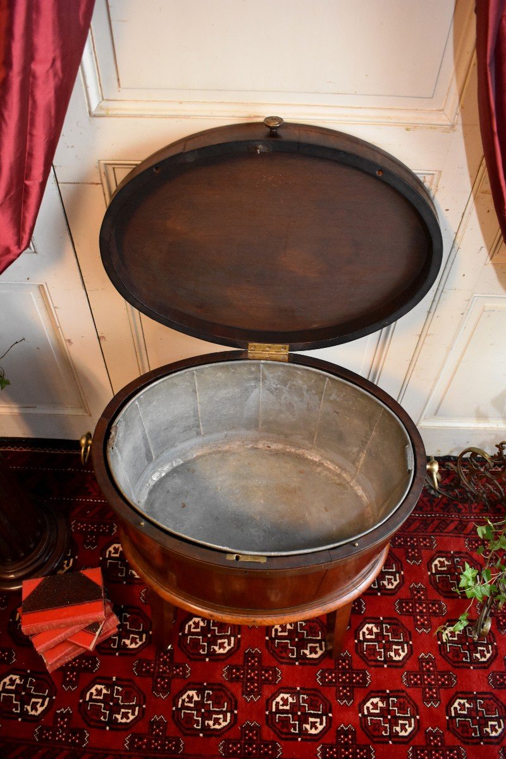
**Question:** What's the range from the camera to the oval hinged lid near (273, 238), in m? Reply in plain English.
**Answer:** Roughly 1.29 m.

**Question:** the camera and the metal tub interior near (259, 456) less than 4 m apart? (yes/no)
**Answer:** Yes

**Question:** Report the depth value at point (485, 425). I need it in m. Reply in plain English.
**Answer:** I'd estimate 1.77 m.

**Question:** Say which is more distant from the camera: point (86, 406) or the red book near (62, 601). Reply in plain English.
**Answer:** It's point (86, 406).

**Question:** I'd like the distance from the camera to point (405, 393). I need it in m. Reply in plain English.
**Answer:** Close to 1.70 m.

